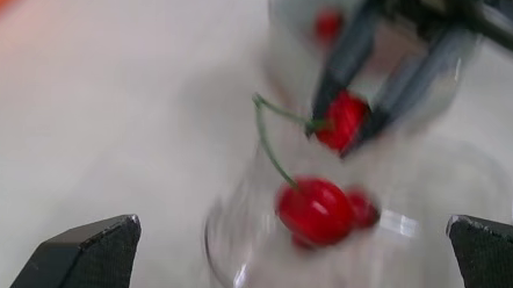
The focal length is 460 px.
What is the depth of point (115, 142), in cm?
37.3
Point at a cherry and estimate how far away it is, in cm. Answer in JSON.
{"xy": [315, 208], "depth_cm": 27.4}
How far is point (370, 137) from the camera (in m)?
0.191
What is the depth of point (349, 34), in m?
0.193
